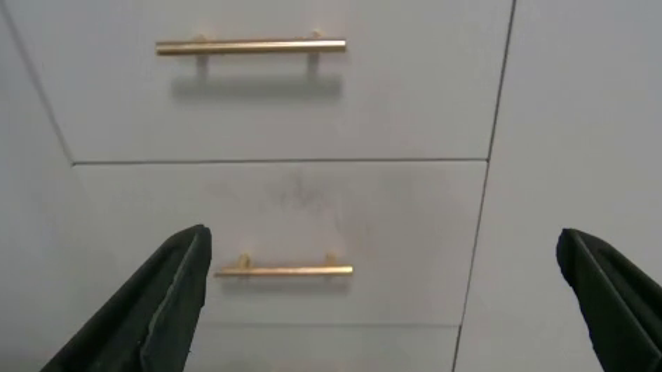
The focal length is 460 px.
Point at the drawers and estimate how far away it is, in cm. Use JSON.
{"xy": [278, 105], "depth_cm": 39.8}
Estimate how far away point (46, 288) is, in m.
0.549
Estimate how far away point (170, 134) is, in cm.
41.2
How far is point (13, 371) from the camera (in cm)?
67.9
